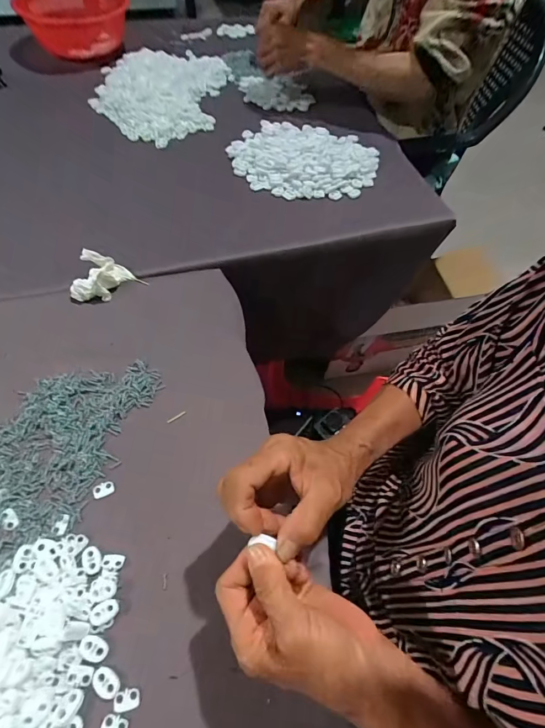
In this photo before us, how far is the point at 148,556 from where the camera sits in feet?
1.15

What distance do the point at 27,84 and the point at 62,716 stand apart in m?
1.02

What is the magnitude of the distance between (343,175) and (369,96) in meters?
0.21

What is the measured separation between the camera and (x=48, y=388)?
1.373ft

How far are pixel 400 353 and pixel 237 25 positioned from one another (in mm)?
904

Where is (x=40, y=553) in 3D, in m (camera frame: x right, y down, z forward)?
(-0.200, 0.163, 0.332)

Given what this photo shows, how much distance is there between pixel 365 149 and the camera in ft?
2.30

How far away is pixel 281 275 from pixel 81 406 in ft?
1.22

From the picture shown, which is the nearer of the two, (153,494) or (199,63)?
(153,494)

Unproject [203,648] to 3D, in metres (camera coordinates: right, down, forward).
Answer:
(-0.056, 0.230, 0.312)

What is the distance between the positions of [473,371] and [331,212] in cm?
42.3

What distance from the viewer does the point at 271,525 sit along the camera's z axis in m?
0.26

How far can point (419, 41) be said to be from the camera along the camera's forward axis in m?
0.63

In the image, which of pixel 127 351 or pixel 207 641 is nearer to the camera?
pixel 207 641

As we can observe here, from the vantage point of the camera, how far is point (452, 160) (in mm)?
904

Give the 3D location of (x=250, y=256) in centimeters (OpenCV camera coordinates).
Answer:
(-3.4, -16.2, 58.1)

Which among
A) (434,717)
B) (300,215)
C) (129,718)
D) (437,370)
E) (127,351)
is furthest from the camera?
(300,215)

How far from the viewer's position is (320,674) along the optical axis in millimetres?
211

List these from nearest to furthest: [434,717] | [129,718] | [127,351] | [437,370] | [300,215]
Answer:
[434,717] → [129,718] → [437,370] → [127,351] → [300,215]

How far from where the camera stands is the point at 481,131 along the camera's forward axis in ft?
2.59

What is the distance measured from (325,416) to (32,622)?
70.3 centimetres

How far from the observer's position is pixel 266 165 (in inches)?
26.14

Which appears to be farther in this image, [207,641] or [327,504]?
[207,641]
